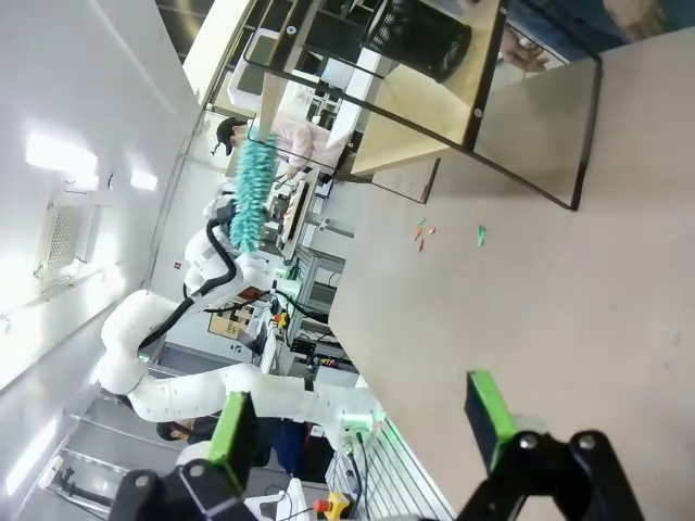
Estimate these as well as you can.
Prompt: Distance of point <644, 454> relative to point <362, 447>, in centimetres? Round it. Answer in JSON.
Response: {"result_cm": 78}

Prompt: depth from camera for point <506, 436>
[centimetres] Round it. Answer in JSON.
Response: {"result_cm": 10}

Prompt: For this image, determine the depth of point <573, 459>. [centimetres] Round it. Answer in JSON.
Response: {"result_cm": 8}

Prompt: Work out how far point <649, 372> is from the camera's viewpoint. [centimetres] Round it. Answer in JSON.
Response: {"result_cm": 24}

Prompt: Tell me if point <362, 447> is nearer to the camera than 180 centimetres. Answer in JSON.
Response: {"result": true}

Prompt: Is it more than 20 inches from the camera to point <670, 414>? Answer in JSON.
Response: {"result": false}

